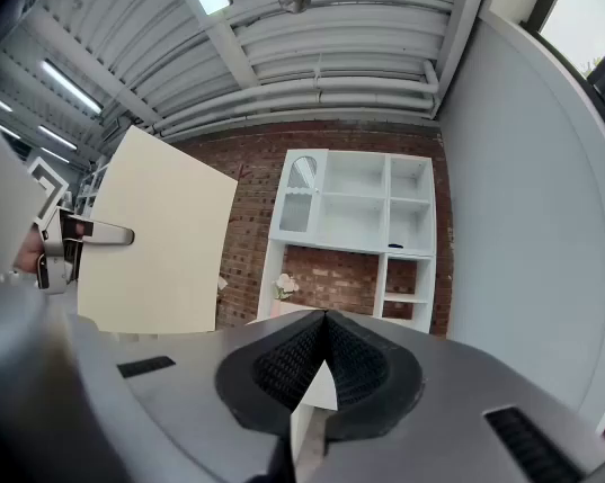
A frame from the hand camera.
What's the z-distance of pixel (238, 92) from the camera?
Estimated at 1298 millimetres.

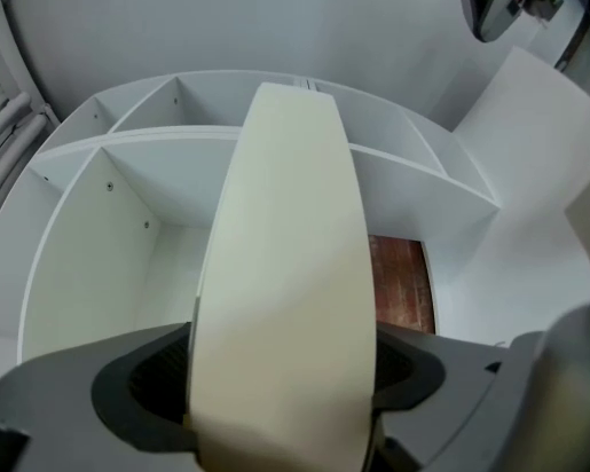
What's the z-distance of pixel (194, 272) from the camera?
Estimated at 332 millimetres.

